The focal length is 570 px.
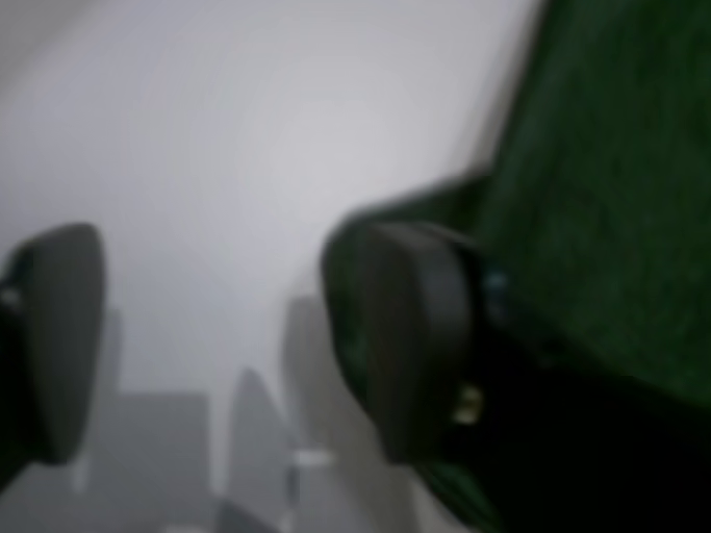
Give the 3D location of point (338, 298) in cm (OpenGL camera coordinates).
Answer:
(-0.5, -0.9, -16.5)

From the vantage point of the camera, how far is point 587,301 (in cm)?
15.6

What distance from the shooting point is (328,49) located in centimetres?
18.3

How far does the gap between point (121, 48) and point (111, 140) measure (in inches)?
1.43

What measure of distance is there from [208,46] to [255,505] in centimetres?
15.0

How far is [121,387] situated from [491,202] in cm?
12.4

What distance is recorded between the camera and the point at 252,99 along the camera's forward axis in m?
0.184

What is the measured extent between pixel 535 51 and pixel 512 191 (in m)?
0.041

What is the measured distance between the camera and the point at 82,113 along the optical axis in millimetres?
196

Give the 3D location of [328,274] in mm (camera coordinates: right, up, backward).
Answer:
(-9, -2, -168)

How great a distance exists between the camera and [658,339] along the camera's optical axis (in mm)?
152

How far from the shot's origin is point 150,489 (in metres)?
0.163

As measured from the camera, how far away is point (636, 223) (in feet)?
0.520

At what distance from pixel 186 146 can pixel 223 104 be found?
0.018 m

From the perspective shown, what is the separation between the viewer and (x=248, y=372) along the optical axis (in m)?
0.165

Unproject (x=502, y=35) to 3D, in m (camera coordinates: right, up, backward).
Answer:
(0.040, 0.065, -0.174)

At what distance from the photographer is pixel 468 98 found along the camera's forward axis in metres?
0.172

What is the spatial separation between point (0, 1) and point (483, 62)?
0.195m
